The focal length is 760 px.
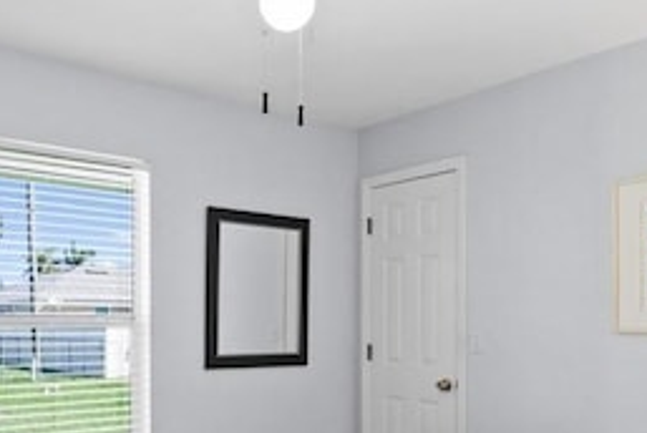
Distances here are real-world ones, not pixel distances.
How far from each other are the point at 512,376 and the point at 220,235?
5.62ft

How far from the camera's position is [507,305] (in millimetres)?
3929

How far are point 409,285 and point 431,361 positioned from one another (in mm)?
470

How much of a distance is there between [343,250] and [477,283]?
0.98m

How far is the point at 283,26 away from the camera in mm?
2176

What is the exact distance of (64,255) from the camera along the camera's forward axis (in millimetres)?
3557

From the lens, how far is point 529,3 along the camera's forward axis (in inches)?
122

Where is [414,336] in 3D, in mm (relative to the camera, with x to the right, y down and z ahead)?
(523, 712, 4402)

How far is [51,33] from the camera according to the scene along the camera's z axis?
10.7 ft

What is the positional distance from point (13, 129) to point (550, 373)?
2.77m

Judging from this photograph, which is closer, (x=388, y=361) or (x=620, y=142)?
(x=620, y=142)

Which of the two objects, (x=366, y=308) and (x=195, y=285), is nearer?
(x=195, y=285)

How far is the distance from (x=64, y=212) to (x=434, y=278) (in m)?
2.06

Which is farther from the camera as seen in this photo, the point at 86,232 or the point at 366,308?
the point at 366,308

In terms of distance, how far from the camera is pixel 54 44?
3.37 metres

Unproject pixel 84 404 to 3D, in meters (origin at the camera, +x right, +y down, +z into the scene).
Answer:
(-1.17, 0.92, 3.55)

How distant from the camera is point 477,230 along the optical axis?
4.13 meters

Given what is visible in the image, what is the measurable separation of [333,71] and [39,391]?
2094 millimetres

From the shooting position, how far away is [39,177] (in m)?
3.50

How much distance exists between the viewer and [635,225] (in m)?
3.44

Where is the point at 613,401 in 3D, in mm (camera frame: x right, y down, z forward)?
(1302, 847, 3422)
